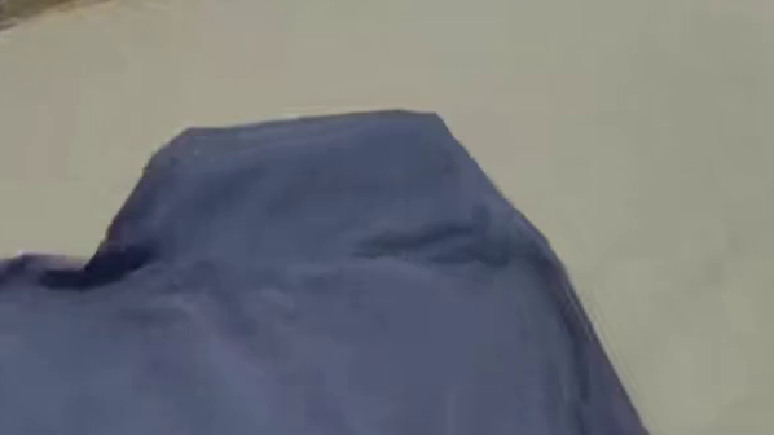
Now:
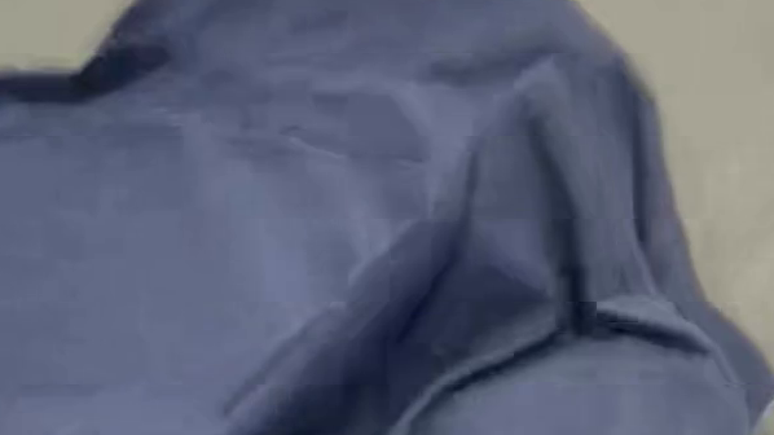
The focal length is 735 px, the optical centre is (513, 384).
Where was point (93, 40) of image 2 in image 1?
[95, 240]
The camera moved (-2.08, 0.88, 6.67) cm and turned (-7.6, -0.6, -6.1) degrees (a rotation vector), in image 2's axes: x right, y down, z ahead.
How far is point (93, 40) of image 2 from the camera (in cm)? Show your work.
Match in image 1: (95, 240)
Lens distortion: too large to triangulate
Depth ≈ 33.4 cm
